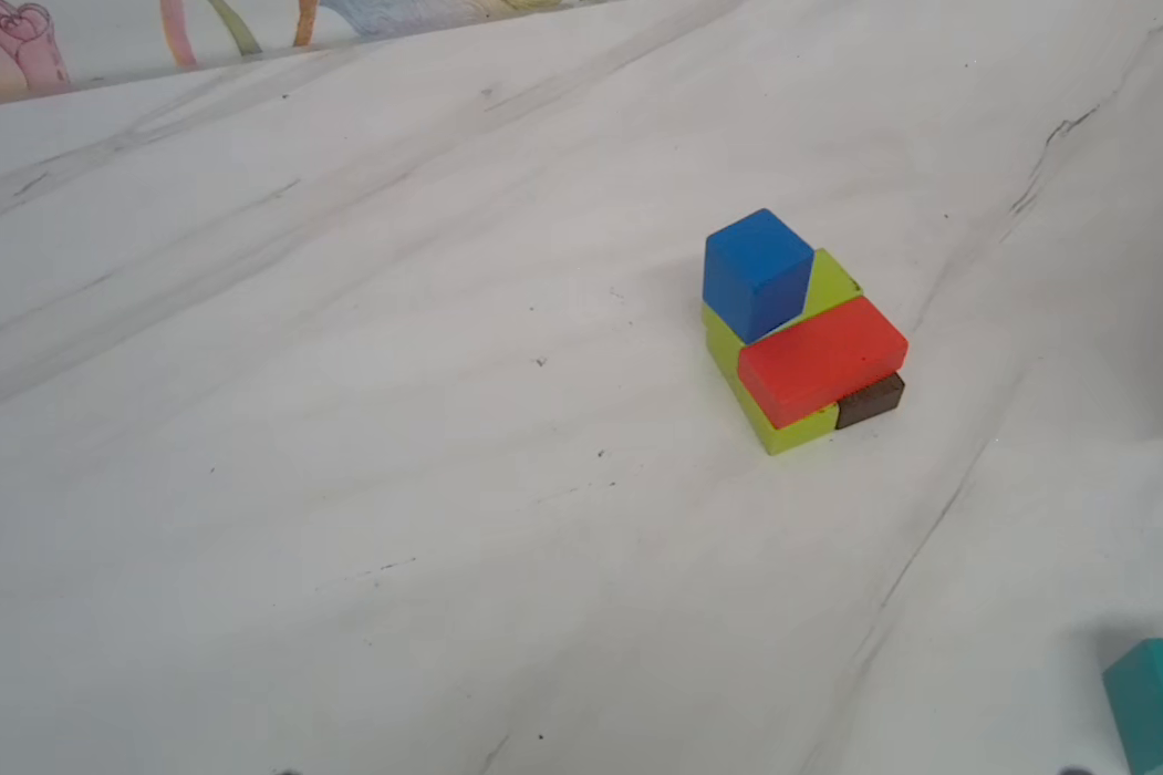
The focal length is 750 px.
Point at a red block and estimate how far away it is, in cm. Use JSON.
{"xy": [843, 349], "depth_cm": 28.8}
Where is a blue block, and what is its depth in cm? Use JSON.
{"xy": [755, 285], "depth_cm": 26.6}
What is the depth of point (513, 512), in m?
0.278
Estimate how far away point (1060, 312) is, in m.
0.343
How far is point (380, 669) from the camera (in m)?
0.243
